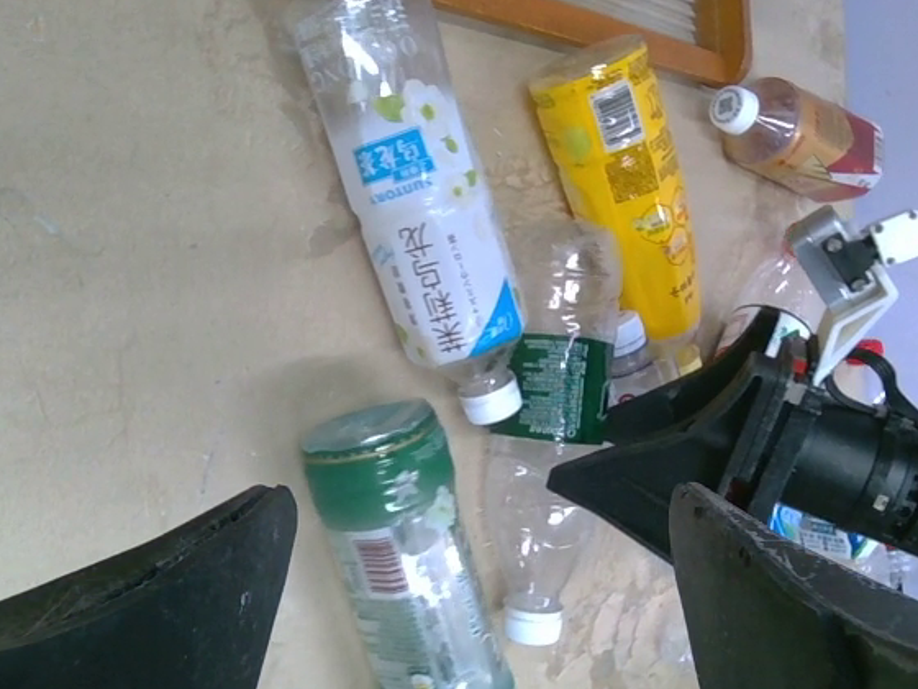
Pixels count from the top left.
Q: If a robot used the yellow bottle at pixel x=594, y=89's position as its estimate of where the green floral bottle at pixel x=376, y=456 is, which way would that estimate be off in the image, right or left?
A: right
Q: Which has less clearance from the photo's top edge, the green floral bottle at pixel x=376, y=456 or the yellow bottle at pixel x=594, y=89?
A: the yellow bottle
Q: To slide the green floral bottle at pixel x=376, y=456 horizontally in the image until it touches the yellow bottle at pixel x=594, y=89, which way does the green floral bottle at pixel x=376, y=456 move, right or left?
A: right
